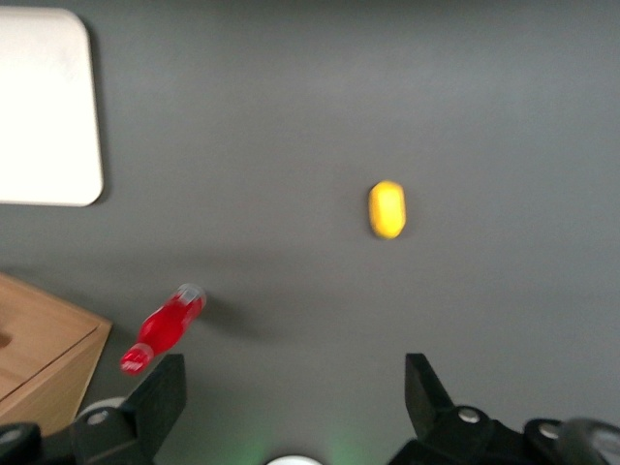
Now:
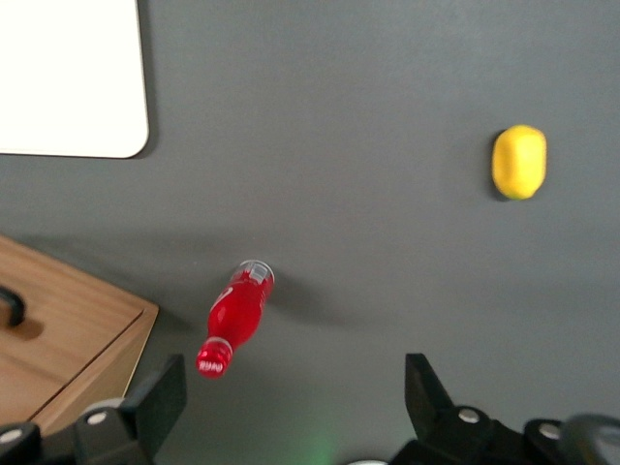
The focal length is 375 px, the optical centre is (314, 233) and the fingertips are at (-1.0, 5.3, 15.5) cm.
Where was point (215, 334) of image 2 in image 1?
[141, 341]
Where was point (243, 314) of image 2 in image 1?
[169, 326]
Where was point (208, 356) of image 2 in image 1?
[130, 357]
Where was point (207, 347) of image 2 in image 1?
[131, 350]
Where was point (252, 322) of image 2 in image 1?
[174, 332]
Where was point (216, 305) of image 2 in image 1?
[148, 319]
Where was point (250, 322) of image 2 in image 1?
[172, 332]
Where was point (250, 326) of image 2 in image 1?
[174, 336]
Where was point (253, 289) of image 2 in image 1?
[181, 306]
